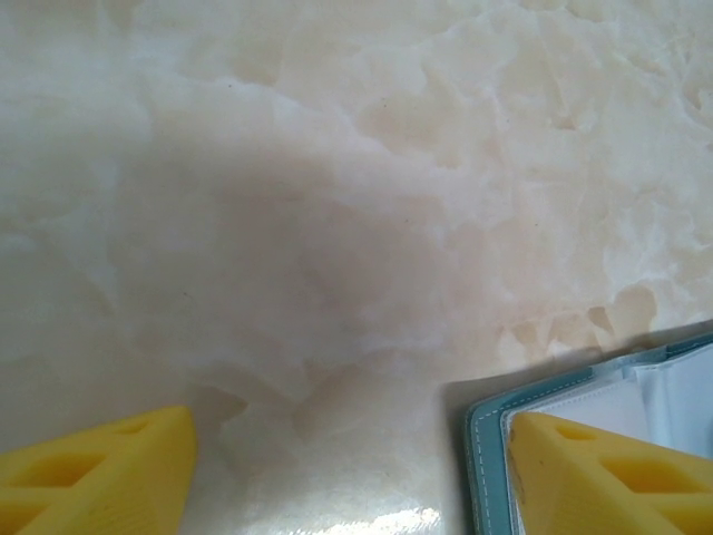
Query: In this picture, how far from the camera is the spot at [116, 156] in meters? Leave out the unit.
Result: 0.094
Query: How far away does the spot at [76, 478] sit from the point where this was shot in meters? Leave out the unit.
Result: 0.073
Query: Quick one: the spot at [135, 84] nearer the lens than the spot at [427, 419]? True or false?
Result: True.
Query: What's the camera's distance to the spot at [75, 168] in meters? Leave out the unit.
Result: 0.090
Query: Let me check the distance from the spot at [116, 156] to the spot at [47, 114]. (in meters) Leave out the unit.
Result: 0.015
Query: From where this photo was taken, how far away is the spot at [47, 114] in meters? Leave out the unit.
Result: 0.089
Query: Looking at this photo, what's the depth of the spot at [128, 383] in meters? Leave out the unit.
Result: 0.092
